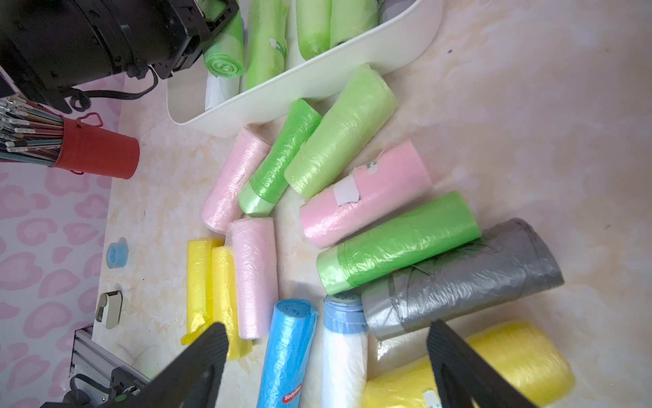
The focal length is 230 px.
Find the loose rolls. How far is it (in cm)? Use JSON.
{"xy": [398, 243], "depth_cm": 20.3}
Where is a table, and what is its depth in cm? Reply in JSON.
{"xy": [529, 141], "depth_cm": 19.9}
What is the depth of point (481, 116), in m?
0.217
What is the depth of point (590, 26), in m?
0.188
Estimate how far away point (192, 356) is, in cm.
7.5
